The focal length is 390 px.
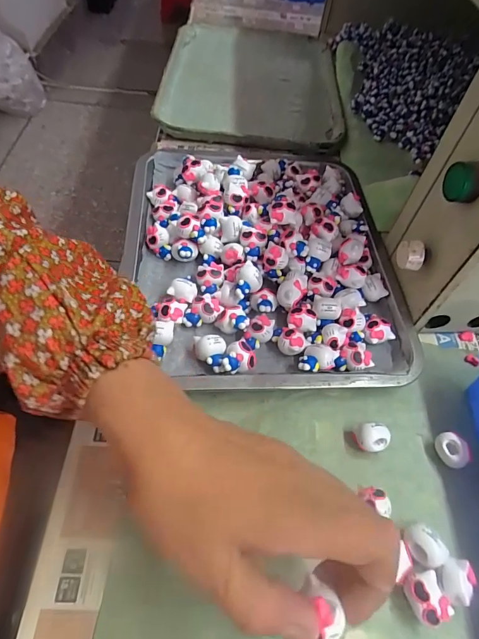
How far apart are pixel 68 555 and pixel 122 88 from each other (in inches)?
86.60

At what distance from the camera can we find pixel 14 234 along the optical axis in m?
0.25

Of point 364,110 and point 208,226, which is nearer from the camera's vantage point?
point 208,226

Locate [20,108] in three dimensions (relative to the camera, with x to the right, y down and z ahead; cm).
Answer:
(-95.1, -91.8, 169.6)

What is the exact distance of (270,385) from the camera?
0.30m

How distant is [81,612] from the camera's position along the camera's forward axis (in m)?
0.24

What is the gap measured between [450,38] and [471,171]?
1.709 ft

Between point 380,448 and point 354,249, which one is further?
point 354,249

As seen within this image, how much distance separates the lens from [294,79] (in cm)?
62.0

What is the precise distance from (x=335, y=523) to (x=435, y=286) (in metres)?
0.21

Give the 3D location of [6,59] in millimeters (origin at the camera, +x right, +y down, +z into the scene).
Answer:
(-961, -1070, 1604)

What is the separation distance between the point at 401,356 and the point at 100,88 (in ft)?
7.10

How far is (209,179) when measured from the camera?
15.94 inches

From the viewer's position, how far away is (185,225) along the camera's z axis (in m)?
0.37

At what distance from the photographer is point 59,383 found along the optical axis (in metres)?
0.23

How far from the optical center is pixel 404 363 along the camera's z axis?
330 mm

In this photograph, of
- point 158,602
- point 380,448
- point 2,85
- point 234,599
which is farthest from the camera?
point 2,85

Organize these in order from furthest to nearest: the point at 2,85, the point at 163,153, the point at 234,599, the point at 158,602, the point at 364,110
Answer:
the point at 2,85
the point at 364,110
the point at 163,153
the point at 158,602
the point at 234,599

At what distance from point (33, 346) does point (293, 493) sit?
0.15 metres

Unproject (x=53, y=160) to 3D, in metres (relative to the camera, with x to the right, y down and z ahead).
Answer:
(-0.796, -0.680, 1.674)

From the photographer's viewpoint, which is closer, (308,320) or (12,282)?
(12,282)

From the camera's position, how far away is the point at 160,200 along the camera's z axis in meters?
0.41

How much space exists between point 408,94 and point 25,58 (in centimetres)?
182.3
